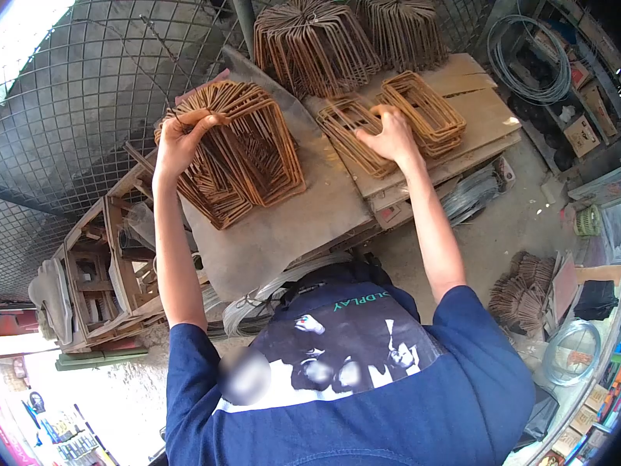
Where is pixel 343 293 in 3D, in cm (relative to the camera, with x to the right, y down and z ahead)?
(5.5, 10.1, 38.7)

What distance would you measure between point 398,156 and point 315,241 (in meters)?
0.220

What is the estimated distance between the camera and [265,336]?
0.333 m

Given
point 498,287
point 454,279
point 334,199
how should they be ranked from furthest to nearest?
point 498,287
point 334,199
point 454,279

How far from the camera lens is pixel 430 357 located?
0.181m

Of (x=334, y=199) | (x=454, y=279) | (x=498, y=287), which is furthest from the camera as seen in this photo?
(x=498, y=287)

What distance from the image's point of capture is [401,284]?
1.390 meters

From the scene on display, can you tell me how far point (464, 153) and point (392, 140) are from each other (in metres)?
0.276

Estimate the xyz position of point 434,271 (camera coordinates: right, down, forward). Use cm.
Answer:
(21.2, 6.5, 36.6)

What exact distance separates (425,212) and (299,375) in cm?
30.8

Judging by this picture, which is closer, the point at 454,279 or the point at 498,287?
the point at 454,279

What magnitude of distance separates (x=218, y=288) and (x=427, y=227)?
0.431 m

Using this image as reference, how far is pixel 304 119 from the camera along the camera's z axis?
1.682 feet

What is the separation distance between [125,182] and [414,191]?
1102 mm

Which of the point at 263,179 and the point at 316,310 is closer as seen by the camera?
the point at 316,310

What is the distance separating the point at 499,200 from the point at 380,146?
173.3 cm

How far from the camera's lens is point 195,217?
51.6cm

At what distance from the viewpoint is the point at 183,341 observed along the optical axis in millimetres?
277

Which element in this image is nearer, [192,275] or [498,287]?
[192,275]

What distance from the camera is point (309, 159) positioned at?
1.672 ft

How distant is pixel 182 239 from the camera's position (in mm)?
326

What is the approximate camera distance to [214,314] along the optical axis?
5.018 feet

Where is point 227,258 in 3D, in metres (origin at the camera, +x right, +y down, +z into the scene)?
(-0.175, 0.054, 0.481)
